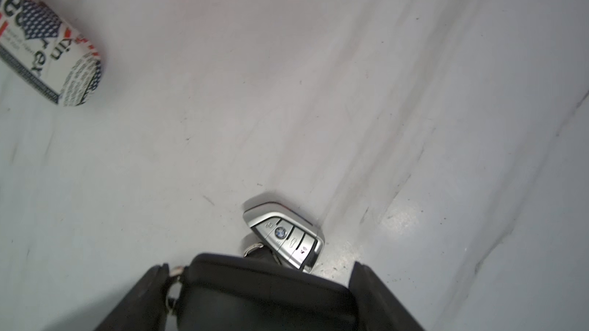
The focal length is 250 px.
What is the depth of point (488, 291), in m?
0.219
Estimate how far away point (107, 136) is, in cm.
24.5
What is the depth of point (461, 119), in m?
0.211
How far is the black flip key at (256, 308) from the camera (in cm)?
8.3
